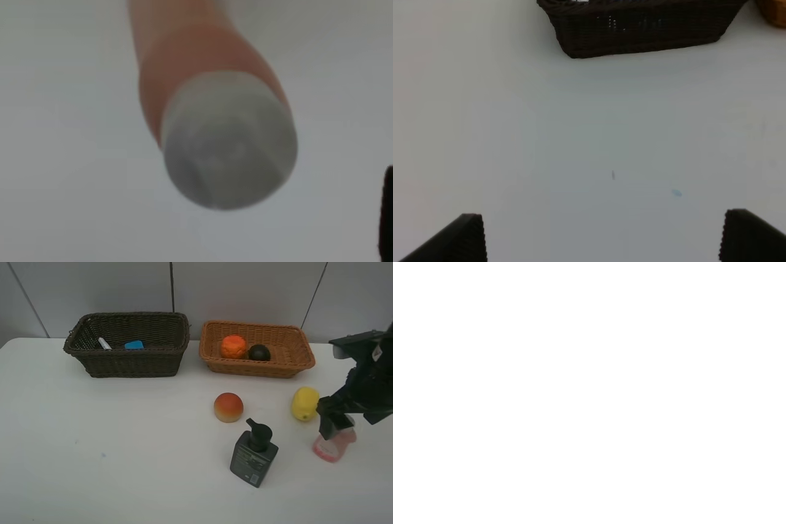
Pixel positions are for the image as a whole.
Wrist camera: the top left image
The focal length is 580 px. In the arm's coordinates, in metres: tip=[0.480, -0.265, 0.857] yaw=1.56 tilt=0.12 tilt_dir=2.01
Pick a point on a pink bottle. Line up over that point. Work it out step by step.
Pink bottle: pixel (211, 99)
Spot straight below the gripper: (119, 15)
Offset right in the picture ≈ 0.013 m
Offset up in the picture ≈ 0.012 m, ignoring height (the point only appears below the landing spot because of the viewpoint)
Picture right, in the arm's axes = (cos(yaw), sin(yaw)) = (cos(1.56), sin(1.56)) = (0.011, 1.000)
Picture up, in the arm's axes = (-sin(yaw), cos(yaw)) = (-1.000, 0.011)
Move = offset right × picture right + offset up × picture up = 0.013 × (0.011, 1.000) + 0.012 × (-1.000, 0.011) = (-0.012, 0.013) m
New position = tip + move = (0.480, -0.265) + (-0.012, 0.013) = (0.468, -0.252) m
Length of the move = √((-0.012)² + 0.013²) = 0.018 m
Lined up before moving (within 0.02 m)? 0.018 < 0.02, so yes
